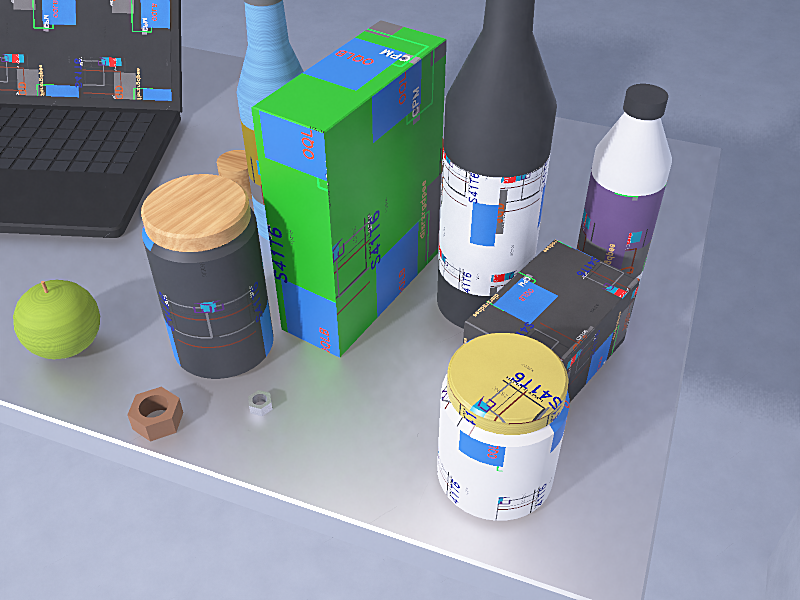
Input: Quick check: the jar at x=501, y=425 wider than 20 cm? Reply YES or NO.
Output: NO
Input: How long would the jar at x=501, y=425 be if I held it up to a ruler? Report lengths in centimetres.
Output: close to 12.1 cm
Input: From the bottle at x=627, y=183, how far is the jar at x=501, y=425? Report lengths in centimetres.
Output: 24.5 cm
